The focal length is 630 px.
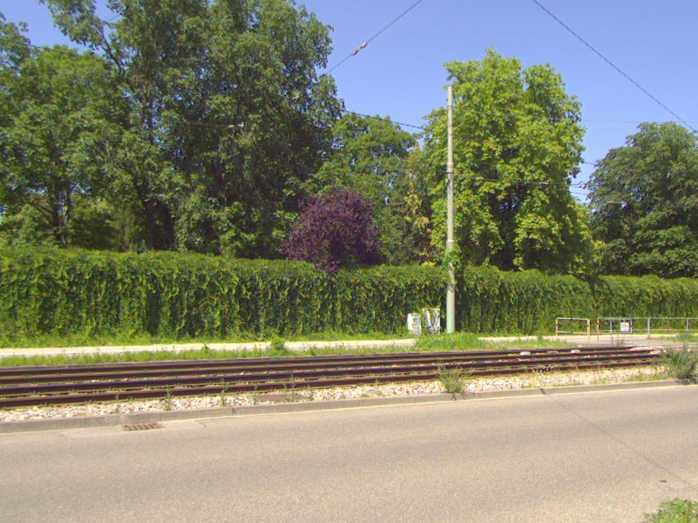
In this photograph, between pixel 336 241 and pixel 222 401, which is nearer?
pixel 222 401

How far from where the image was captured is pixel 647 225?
150 ft

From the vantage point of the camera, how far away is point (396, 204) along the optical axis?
149 ft

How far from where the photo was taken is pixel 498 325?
2944cm

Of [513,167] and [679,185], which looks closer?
[513,167]

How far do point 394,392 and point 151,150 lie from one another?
20.2 meters

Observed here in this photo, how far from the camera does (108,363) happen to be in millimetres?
14069

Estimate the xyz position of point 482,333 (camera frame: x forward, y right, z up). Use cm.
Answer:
(2688, 567, -298)

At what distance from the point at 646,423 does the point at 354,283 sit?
17.5 metres

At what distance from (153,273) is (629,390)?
48.8 feet

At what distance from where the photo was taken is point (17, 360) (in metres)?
13.9

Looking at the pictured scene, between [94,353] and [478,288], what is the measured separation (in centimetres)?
1832

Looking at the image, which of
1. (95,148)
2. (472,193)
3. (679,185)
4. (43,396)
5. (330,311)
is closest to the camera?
(43,396)

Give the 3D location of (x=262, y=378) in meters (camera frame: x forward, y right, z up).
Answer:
(12.57, -1.76, -2.29)

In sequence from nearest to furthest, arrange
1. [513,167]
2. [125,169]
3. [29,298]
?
1. [29,298]
2. [125,169]
3. [513,167]

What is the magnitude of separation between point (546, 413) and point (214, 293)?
15.1 m

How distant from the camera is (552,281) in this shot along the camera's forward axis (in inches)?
1239

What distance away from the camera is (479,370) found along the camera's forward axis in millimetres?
14103

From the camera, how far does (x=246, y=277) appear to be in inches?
880

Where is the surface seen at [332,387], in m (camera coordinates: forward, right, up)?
(10.40, -0.29, -2.03)

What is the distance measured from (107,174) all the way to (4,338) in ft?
45.1

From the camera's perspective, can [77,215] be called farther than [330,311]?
Yes

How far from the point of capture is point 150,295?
20.6 m
